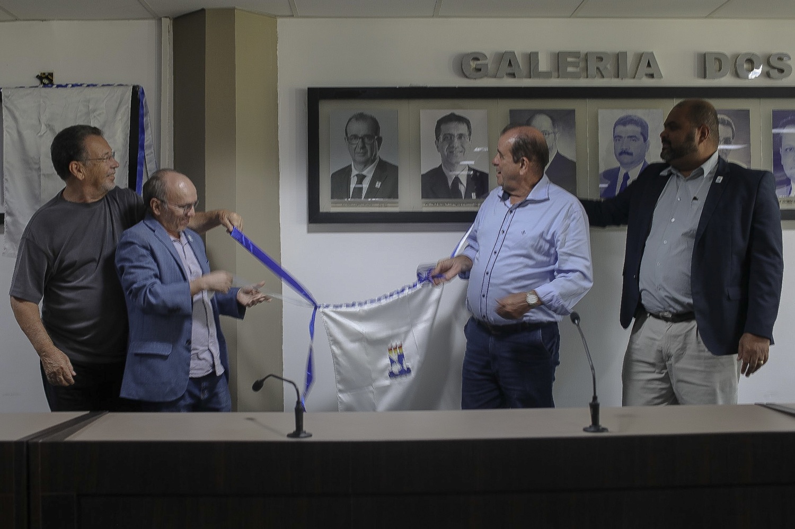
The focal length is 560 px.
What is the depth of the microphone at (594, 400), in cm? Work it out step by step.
Opposite edges: (570, 314), (596, 432)
Actual size across the view ≈ 30.5 cm
Size in pixels = √((596 - 570)² + (432 - 314)²) = 121 px
Distance from the camera = focal length × actual size / size in pixels = 560 × 30.5 / 121 = 141.2 cm
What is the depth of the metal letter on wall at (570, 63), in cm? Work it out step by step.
Opposite edges: (569, 51), (569, 78)
Actual size across the view ≈ 14.5 cm
Size in pixels = 78 - 51 = 27 px
Distance from the camera = focal length × actual size / size in pixels = 560 × 14.5 / 27 = 300.7 cm
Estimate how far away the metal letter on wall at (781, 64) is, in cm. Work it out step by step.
Opposite edges: (779, 52), (779, 79)
Actual size across the view ≈ 14.8 cm
Size in pixels = 79 - 52 = 27 px
Distance from the camera = focal length × actual size / size in pixels = 560 × 14.8 / 27 = 307.0 cm
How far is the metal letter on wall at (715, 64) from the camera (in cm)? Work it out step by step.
Opposite edges: (716, 52), (716, 79)
Actual size across the view ≈ 14.5 cm
Size in pixels = 79 - 52 = 27 px
Distance from the camera = focal length × actual size / size in pixels = 560 × 14.5 / 27 = 300.7 cm
